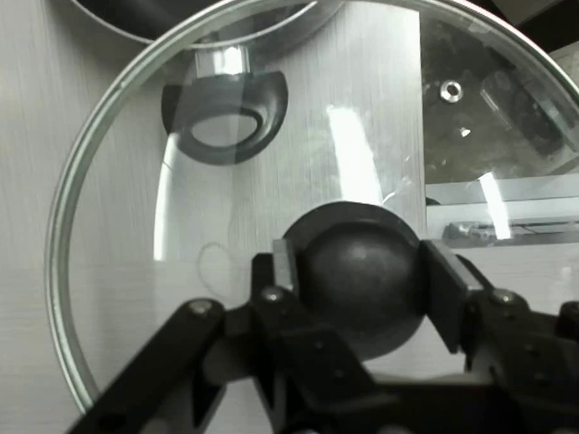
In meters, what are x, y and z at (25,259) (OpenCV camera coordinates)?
(-0.253, 0.040, 0.438)

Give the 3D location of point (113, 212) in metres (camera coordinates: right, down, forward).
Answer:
(-0.161, -0.004, 0.422)

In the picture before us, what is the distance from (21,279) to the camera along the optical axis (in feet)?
1.45

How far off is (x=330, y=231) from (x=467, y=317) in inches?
2.08

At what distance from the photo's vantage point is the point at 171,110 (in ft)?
0.67

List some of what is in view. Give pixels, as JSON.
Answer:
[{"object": "glass lid", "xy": [115, 197]}]

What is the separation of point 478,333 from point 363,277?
0.04 metres

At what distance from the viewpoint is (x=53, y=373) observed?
1.478 feet

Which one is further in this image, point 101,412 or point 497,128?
point 497,128

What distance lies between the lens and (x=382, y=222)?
0.553 ft

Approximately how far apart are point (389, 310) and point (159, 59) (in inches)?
5.59

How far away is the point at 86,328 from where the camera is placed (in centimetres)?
43.6

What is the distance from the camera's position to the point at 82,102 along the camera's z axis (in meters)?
0.41

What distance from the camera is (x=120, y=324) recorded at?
436 mm

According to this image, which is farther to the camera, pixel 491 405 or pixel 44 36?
pixel 44 36

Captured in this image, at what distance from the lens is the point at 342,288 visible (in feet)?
0.51

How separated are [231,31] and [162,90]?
4.0 cm

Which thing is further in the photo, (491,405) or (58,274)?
(58,274)
